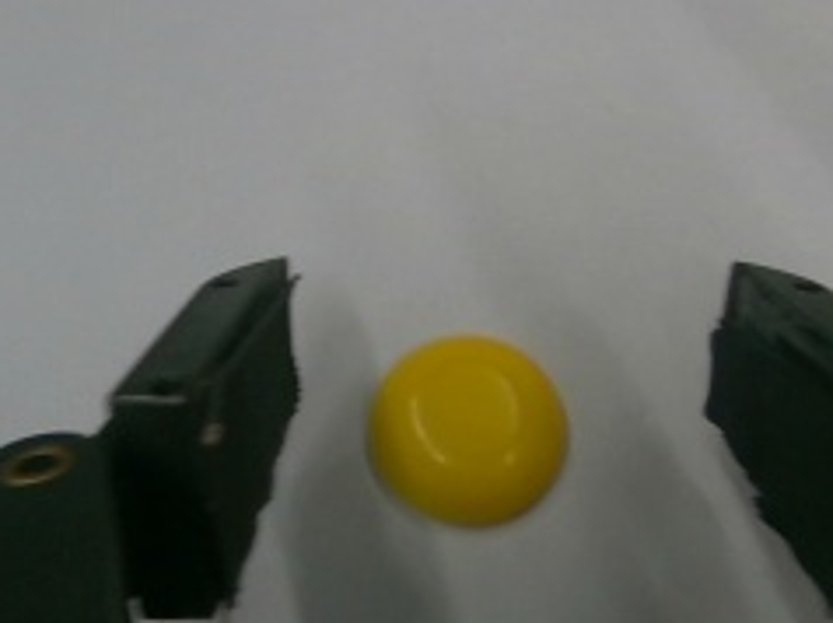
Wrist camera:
From the image, the width of the small yellow dome is estimated at 1 inch.
The scene depth at the small yellow dome is 4 inches.
